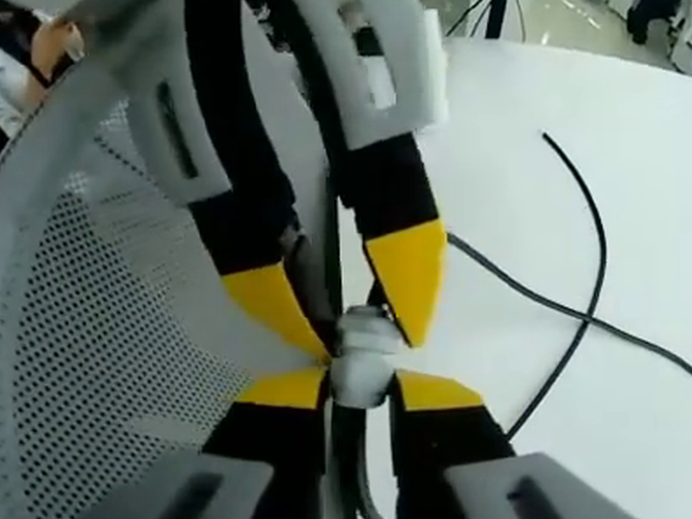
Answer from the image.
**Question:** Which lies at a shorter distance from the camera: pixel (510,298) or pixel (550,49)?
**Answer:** pixel (510,298)

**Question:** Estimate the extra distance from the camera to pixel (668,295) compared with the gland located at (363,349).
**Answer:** 189 mm

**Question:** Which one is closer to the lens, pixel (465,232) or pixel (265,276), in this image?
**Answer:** pixel (265,276)

